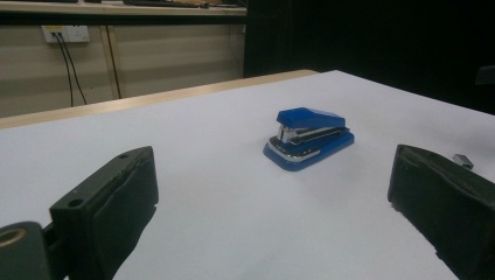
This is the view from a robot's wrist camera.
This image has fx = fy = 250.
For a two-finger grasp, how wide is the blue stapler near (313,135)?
about 3 inches
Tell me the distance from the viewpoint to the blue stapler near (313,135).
about 12 inches
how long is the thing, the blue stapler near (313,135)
about 4 inches
